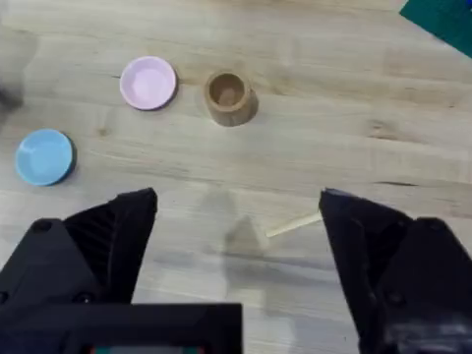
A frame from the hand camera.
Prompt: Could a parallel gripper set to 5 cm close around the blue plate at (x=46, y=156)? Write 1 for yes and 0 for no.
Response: 0

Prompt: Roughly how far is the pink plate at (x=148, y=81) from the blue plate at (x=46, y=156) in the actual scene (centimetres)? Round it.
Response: 18 cm.

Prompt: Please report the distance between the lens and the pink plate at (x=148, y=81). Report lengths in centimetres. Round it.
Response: 51 cm.

